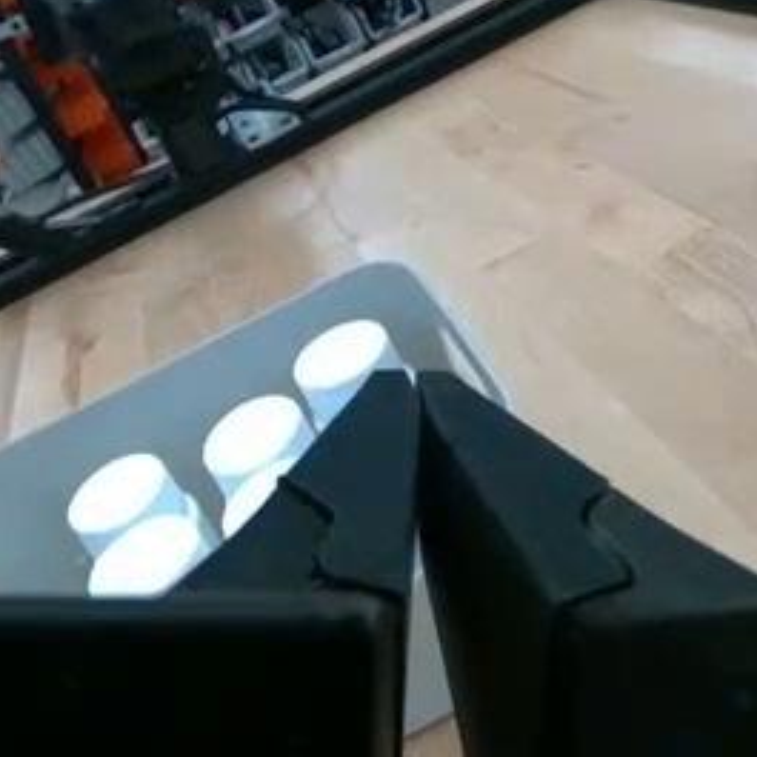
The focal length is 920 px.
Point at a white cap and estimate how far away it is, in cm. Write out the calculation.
Pixel: (264, 429)
Opposite edges: (207, 465), (300, 414)
Span in pixels = sqrt((300 - 207)^2 + (465 - 414)^2) = 106 px
Real span ≈ 3.4 cm
Depth = focal length * real span / span in pixels = 920 * 3.4 / 106 = 29.5 cm
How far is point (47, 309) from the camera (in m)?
0.710
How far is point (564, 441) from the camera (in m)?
0.343
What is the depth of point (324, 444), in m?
0.083
